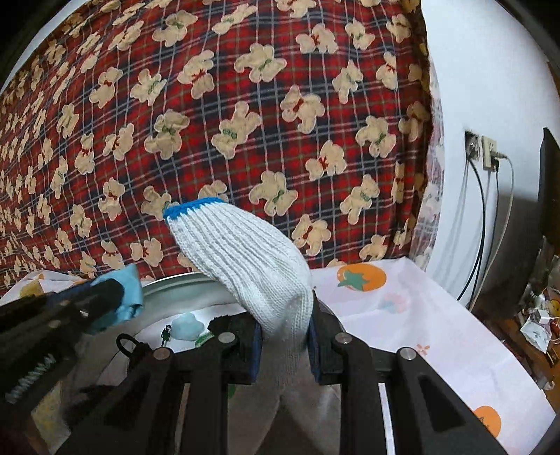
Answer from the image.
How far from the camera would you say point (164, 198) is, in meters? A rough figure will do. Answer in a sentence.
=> The distance between the lens and point (164, 198) is 0.30 m.
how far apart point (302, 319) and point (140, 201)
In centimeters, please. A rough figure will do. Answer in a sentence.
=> The actual distance between point (302, 319) and point (140, 201) is close to 33 cm.
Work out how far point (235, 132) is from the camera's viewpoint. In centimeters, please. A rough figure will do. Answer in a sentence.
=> The estimated depth of point (235, 132) from the camera is 28 cm.
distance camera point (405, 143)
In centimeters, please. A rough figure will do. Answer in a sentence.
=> The range from the camera to point (405, 143) is 31 cm.
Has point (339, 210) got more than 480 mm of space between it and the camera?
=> No.
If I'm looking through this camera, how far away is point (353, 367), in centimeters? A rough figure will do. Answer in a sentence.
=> Relative to the camera, point (353, 367) sits at a depth of 6 cm.
